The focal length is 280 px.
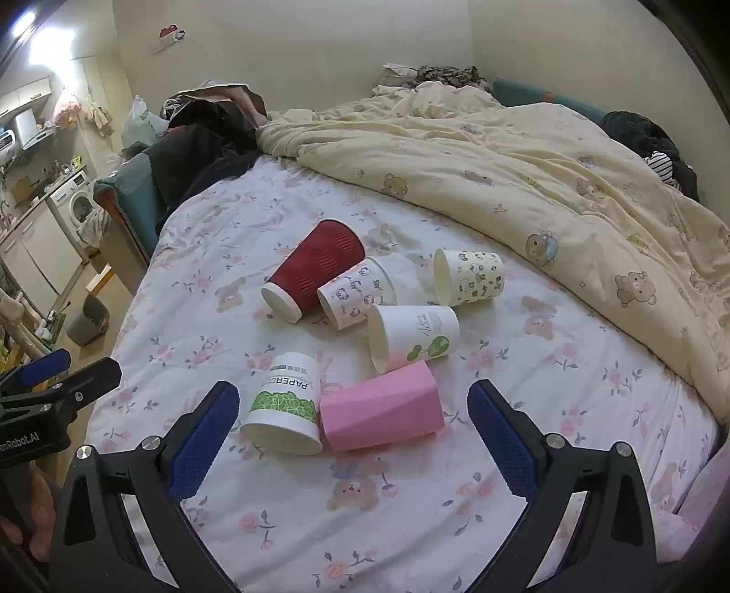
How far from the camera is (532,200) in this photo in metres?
0.351

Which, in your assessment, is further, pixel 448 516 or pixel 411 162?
pixel 411 162

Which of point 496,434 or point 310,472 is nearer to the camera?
point 496,434

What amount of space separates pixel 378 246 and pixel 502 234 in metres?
0.190

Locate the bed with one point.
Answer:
(222,459)

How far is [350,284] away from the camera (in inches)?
11.74

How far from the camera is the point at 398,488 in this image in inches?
7.77

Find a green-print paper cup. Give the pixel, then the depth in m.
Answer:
(285, 405), 0.210 m

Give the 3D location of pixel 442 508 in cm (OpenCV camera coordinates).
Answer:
(7.2, 16.6, 17.4)

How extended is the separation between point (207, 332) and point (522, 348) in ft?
1.287

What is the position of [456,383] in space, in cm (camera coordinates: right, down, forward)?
(10.4, 8.1, 26.1)

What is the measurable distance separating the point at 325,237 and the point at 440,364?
206 millimetres

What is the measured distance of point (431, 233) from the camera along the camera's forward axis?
16.28 inches

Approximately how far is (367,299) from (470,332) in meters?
0.122

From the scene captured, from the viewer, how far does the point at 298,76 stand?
3.593 ft

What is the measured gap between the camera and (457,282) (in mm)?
278

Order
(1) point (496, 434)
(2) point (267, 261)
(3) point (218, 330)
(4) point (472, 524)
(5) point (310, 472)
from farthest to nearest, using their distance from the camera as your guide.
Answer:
(2) point (267, 261) → (3) point (218, 330) → (5) point (310, 472) → (4) point (472, 524) → (1) point (496, 434)

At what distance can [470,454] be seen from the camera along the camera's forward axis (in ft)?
0.679

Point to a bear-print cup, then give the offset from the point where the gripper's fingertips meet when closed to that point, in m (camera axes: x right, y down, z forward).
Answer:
(470, 276), offset (0.122, -0.065, 0.148)

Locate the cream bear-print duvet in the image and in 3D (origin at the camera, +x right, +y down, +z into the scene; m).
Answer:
[524,173], at (0.329, -0.251, 0.426)

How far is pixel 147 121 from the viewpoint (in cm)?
72.9

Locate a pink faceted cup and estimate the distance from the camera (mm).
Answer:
[381, 410], 205 mm

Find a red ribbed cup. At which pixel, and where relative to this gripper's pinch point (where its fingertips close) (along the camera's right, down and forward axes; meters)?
(315, 271), offset (-0.046, -0.075, 0.201)
